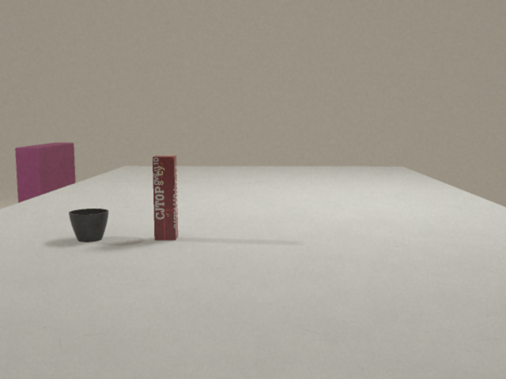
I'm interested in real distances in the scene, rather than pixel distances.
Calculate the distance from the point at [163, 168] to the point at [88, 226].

roughly 0.11 meters

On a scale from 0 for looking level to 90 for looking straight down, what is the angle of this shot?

roughly 8 degrees

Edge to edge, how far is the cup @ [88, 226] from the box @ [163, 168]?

roughly 0.05 meters

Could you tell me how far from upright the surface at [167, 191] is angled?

roughly 0 degrees

